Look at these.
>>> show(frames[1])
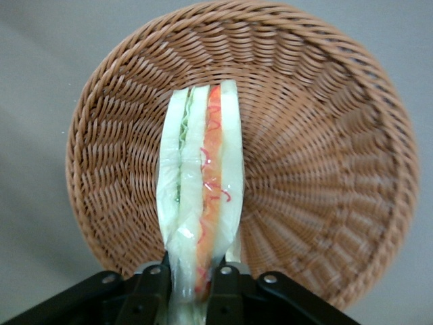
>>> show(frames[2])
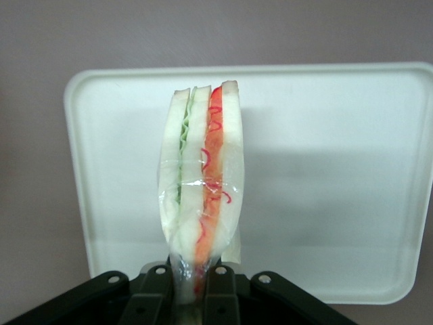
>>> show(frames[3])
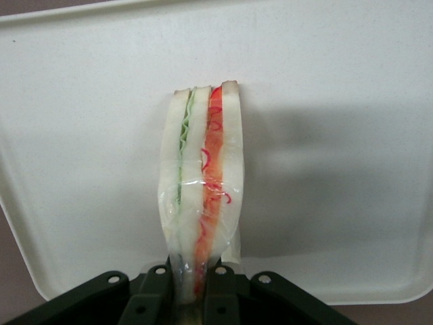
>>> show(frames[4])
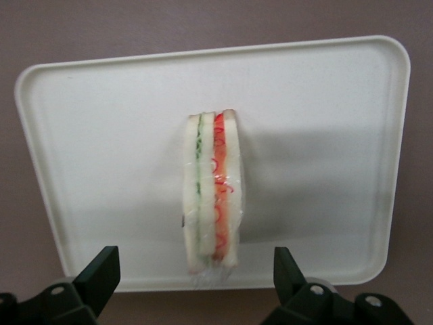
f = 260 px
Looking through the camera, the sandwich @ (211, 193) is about 0.197 m away.
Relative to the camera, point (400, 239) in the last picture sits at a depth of 0.296 m.
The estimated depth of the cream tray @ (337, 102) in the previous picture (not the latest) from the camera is 0.193 m.
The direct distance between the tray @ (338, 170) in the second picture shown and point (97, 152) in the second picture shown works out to 0.263 m.
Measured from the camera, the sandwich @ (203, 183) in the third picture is 0.132 m away.
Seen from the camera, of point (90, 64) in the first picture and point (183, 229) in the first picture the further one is point (90, 64) in the first picture.
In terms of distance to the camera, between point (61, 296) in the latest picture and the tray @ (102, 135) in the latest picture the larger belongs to the tray @ (102, 135) in the latest picture.
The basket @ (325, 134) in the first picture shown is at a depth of 0.237 m.
